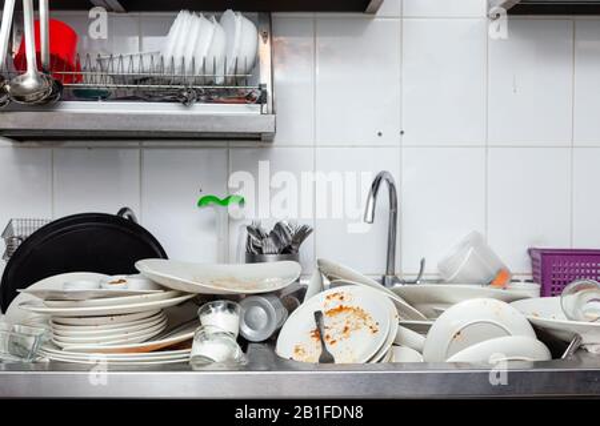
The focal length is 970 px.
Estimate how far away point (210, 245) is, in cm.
224.4
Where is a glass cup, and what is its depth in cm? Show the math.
Pixel: (215, 348)
Edge pixels: (192, 345), (243, 353)
Size in the image = √((243 - 192)² + (353 - 345)²) = 52 px
Physical size ≈ 8.2 cm
Distance = focal length · physical size / size in the image = 970 · 8.2 / 52 = 153.0 cm
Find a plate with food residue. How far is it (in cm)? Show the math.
Pixel: (220, 276)
Edge pixels: (138, 269), (298, 277)
Size in the image = √((298 - 138)² + (277 - 269)²) = 160 px
Physical size ≈ 29.2 cm
Distance = focal length · physical size / size in the image = 970 · 29.2 / 160 = 177.0 cm
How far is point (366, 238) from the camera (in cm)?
225.8
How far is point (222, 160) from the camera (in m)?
2.243
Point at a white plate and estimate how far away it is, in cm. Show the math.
Pixel: (106, 308)
Edge pixels: (22, 308), (194, 296)
Size in the image = √((194 - 22)² + (308 - 296)²) = 172 px
Physical size ≈ 27.5 cm
Distance = focal length · physical size / size in the image = 970 · 27.5 / 172 = 155.1 cm
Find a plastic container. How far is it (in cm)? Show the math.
Pixel: (471, 262)
Edge pixels: (438, 268), (498, 257)
Size in the image = √((498 - 438)² + (268 - 257)²) = 61 px
Physical size ≈ 13.5 cm
Distance = focal length · physical size / size in the image = 970 · 13.5 / 61 = 214.7 cm
